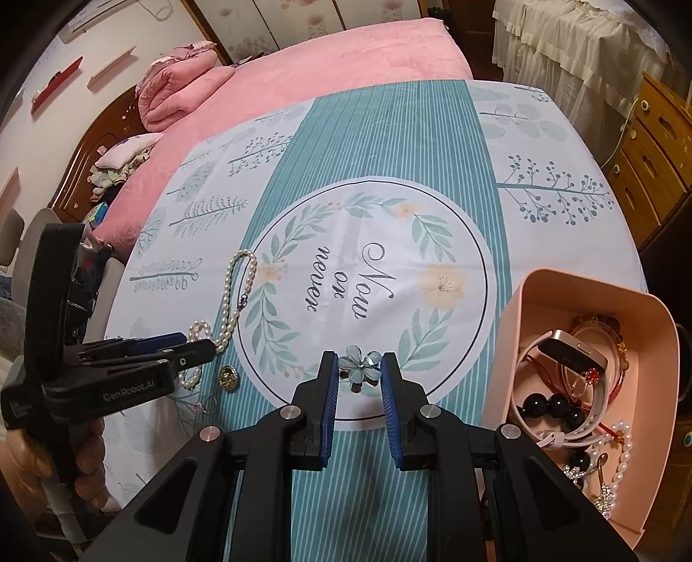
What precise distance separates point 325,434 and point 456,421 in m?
0.041

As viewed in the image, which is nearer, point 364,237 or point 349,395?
point 349,395

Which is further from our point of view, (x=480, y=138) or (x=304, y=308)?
(x=480, y=138)

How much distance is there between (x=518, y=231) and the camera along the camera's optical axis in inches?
6.62

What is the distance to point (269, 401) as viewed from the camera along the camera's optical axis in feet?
0.559

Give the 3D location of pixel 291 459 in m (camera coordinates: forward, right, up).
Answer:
(0.066, -0.019, -0.048)

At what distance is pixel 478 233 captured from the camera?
17.6cm

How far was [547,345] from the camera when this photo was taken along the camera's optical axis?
11.2 cm

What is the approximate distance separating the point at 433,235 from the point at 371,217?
5.2 cm

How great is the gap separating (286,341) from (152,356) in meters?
0.096

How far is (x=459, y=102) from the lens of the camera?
0.809 ft

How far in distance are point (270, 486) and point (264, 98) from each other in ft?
3.545

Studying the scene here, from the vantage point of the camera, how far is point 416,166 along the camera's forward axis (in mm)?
217

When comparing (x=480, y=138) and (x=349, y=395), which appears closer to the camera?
(x=349, y=395)

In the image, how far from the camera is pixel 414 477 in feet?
0.422

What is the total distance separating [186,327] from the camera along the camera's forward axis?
0.220m

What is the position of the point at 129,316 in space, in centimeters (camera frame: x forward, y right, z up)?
(26.5, -31.4, -2.6)

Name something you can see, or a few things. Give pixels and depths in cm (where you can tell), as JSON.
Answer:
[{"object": "pale blue flower brooch", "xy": [359, 368], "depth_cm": 12.5}, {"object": "pink bed", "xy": [325, 74], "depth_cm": 68.4}, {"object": "gold ring", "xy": [228, 377]}, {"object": "tablecloth", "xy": [389, 173], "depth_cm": 22.1}, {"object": "pink stone", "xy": [208, 403], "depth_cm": 18.3}, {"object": "pink tray", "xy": [536, 303], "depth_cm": 13.4}]
